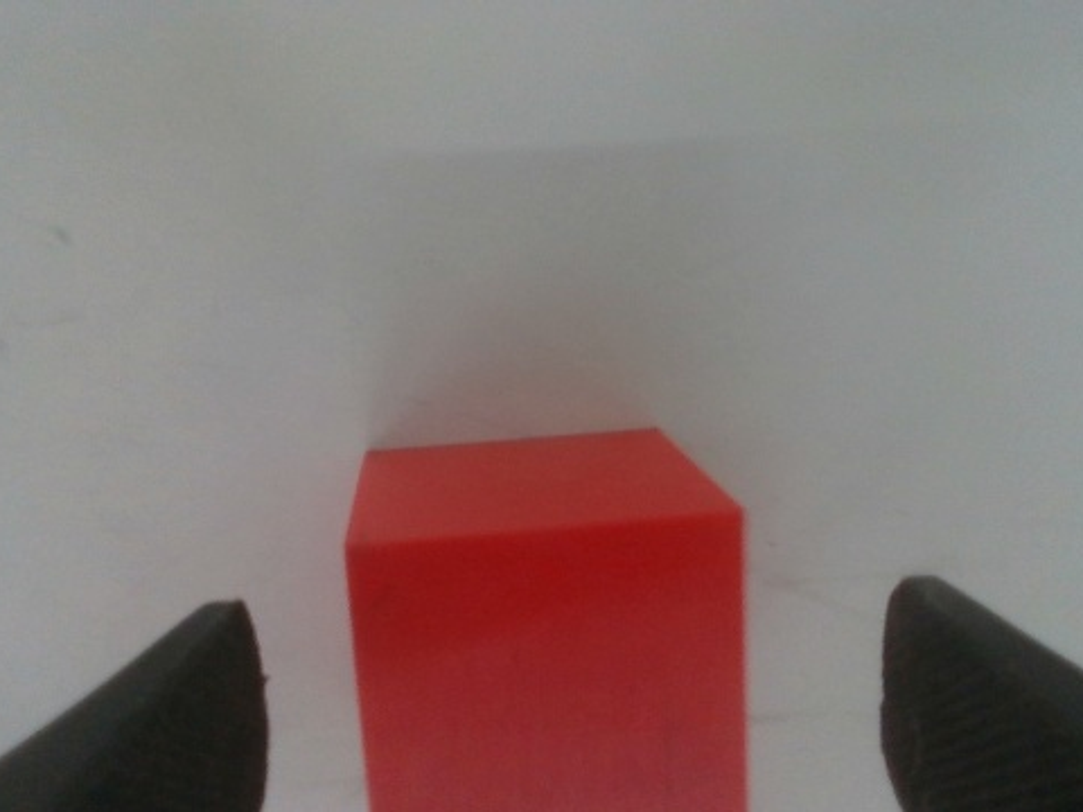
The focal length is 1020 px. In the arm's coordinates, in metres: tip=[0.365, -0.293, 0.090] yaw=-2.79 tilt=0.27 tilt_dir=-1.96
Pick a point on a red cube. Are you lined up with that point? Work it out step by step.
Red cube: at (544, 614)
Spot straight below the gripper: (562, 625)
Gap right in the image ≈ -0.002 m
Gap up in the image ≈ 0.002 m
Image right, in the arm's axes = (cos(yaw), sin(yaw)) = (cos(-2.79), sin(-2.79)) = (-0.939, -0.344)
Image up, in the arm's axes = (-sin(yaw), cos(yaw)) = (0.344, -0.939)
Move = gap right × image right + gap up × image up = -0.002 × (-0.939, -0.344) + 0.002 × (0.344, -0.939) = (0.003, -0.001) m
Target = tip + move = (0.365, -0.293) + (0.003, -0.001) = (0.368, -0.294) m
Length of the move = √(0.003² + (-0.001)²) = 0.003 m
Lined up (within 0.02 m)? 0.003 < 0.02, so yes
